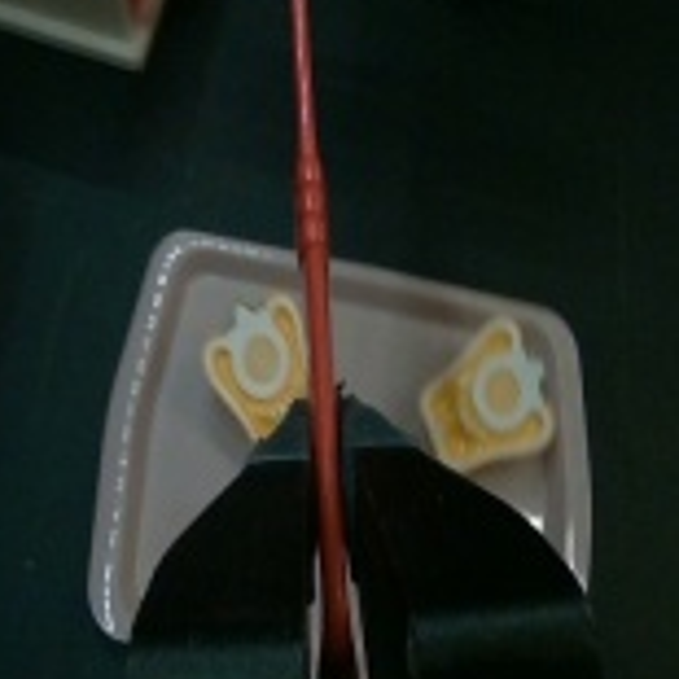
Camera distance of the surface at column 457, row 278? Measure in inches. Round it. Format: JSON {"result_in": 13}
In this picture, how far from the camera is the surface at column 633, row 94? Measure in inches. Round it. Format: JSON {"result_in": 14}
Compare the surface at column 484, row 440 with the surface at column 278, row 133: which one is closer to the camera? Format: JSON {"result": "surface at column 484, row 440"}
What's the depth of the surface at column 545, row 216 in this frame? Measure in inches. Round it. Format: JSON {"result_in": 13}
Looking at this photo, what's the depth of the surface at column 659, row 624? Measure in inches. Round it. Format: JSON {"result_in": 11}
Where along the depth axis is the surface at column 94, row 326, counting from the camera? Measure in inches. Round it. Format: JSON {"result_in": 12}
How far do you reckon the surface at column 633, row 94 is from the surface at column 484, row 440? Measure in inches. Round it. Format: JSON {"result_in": 7}
